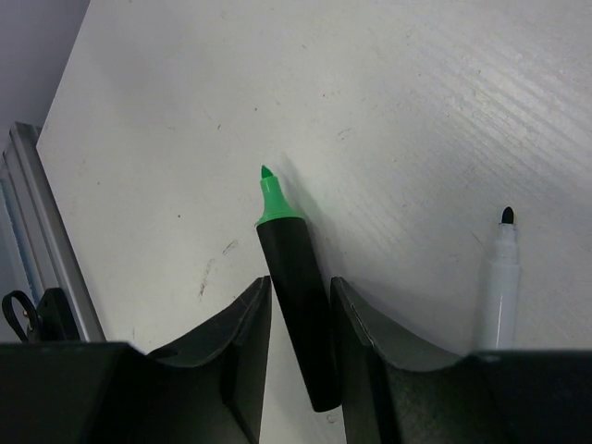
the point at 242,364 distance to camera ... 8.2 centimeters
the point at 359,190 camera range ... 14.7 centimeters
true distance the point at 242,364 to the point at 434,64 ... 11.9 centimeters
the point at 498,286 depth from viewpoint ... 11.5 centimeters
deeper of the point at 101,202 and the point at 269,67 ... The point at 101,202
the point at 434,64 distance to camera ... 13.0 centimeters
